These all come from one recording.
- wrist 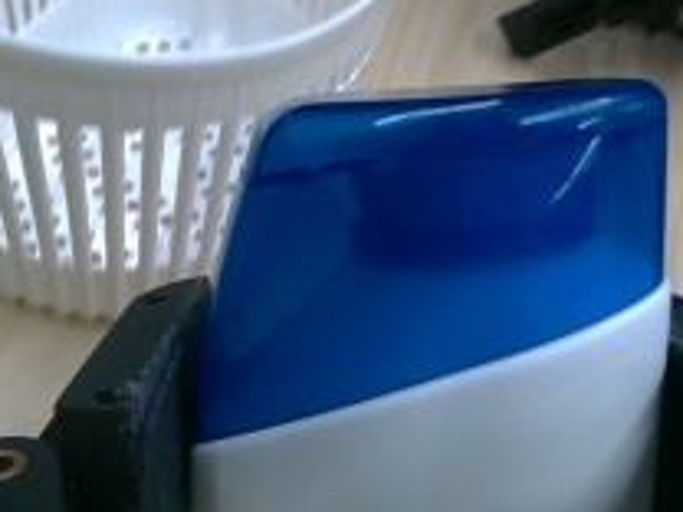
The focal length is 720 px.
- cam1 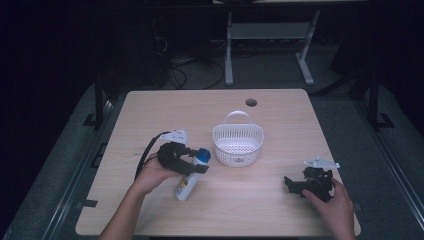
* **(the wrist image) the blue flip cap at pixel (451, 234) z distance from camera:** 7 cm
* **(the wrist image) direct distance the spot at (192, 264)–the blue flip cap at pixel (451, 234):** 14 cm
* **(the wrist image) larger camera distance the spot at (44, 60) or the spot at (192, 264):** The spot at (192, 264)
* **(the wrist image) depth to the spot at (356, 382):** 7 cm
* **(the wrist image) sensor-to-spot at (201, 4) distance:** 28 cm
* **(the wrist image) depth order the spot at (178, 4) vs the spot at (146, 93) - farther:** The spot at (178, 4)
